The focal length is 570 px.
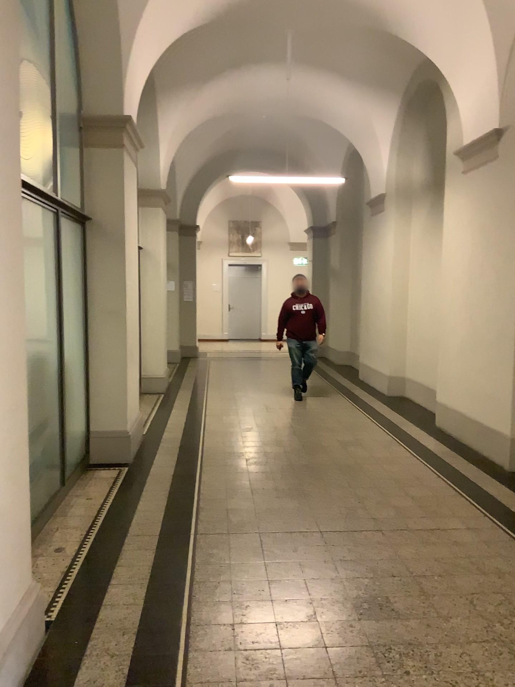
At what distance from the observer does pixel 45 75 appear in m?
3.87

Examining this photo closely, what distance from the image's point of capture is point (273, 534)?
11.9 ft

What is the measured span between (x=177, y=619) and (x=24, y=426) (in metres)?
1.18

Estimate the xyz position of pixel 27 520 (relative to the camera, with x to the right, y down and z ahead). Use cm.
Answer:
(-94, 76, 233)

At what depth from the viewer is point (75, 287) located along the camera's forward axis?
4.36m

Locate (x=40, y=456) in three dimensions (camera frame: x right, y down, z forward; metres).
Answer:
(-1.53, 0.85, 4.03)

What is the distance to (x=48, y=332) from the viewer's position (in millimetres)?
4133

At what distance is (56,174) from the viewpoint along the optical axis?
4.24 metres

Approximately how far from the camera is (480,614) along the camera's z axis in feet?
9.07

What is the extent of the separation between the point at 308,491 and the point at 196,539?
1149 mm

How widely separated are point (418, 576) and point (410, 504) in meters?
1.06

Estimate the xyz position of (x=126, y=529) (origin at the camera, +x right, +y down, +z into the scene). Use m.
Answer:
(-0.84, 1.24, 3.68)

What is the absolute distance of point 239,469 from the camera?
488 centimetres

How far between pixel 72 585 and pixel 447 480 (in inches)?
118

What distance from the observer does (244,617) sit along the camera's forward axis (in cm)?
270

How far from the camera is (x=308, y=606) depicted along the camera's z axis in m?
2.81

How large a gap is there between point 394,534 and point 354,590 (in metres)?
0.77
